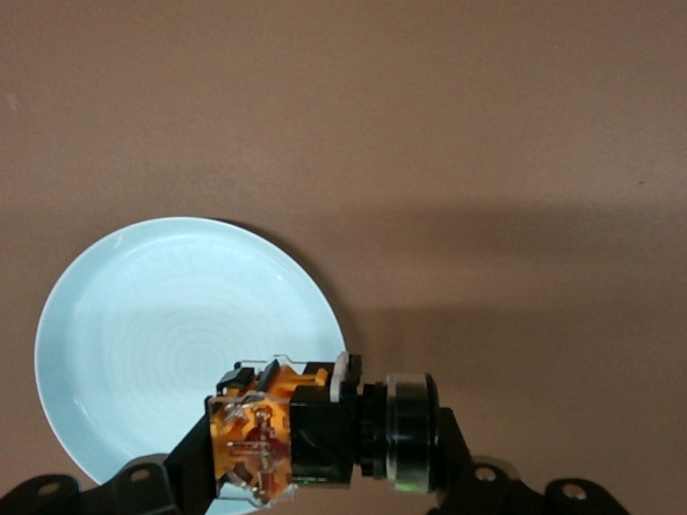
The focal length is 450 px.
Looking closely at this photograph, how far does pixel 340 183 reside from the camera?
0.863 ft

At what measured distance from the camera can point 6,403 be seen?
290mm

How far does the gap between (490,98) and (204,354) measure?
0.23 meters

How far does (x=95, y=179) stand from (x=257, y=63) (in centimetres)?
11.7

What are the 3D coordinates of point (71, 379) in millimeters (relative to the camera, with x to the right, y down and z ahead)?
(-165, 74, 274)

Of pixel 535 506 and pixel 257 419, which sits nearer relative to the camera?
pixel 535 506

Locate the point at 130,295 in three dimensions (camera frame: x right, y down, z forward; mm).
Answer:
(-127, 23, 272)

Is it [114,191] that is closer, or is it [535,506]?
[535,506]

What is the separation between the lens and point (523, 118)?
0.831 feet

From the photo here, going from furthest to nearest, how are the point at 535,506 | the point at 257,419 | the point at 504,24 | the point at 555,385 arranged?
1. the point at 555,385
2. the point at 504,24
3. the point at 257,419
4. the point at 535,506

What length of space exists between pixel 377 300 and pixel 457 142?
0.10 metres

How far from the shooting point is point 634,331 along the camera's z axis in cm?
26.3

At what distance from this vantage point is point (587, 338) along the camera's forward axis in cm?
26.5

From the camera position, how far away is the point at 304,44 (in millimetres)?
256

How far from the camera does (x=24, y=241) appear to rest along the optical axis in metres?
0.28

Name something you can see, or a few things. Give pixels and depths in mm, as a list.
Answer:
- orange switch (308, 434): 122 mm

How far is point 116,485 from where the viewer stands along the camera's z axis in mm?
110

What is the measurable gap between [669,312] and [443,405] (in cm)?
14.6
